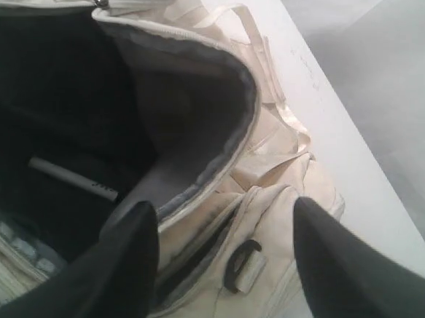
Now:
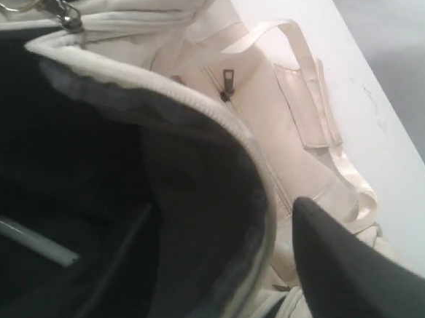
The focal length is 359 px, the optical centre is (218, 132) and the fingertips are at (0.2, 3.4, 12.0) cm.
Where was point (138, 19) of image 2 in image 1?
out of view
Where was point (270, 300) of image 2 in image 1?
[237, 200]
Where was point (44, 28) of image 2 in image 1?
[83, 6]
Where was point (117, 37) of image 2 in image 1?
[128, 12]
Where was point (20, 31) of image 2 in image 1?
[65, 10]
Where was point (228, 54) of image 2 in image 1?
[196, 30]
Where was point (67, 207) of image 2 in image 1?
[84, 148]
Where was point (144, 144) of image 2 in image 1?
[140, 97]
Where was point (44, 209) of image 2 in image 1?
[67, 149]
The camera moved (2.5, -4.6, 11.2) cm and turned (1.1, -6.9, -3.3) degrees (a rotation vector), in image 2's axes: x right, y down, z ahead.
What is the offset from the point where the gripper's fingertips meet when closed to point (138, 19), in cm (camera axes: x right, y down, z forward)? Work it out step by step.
Same point in image 1: out of view, so can't triangulate
Depth ≈ 22.8 cm
Right of the camera = (x - centre x) · depth / focal length = (138 - 218) · 22.8 / 359 = -5.1 cm
Down from the camera = (y - centre y) · depth / focal length = (19 - 132) · 22.8 / 359 = -7.2 cm
From the fingertips = (right, down, depth) - fingertips = (-5.1, -7.2, 22.8) - (0.2, 3.4, 12.0) = (-5.3, -10.6, 10.8) cm
Between the fingers? no
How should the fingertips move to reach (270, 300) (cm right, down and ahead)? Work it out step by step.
Same point in image 1: (237, 200)
Lens distortion: small
Without the rotation = (237, 200) rotated by (-1.1, 6.9, 3.3) degrees = (277, 210)
Shift in y = 210 - 300 = -90 px
Pixels from centre = 210 - 132 = 78 px
Depth = (focal length · move down - pixels from centre · move ahead) / shift = (359 · (-4.6) - 78 · 11.2) / (-90) = (-1651.4 - 873.6) / (-90) = -2525 / (-90) = 28.1 cm
Right of the camera = (x - centre x) · depth / focal length = (270 - 218) · 28.1 / 359 = 4.1 cm
Down from the camera = (y - centre y) · depth / focal length = (300 - 132) · 28.1 / 359 = 13.1 cm
From the fingertips = (right, down, depth) - fingertips = (4.1, 13.1, 28.1) - (0.2, 3.4, 12.0) = (3.9, 9.7, 16.1) cm
Between the fingers? no
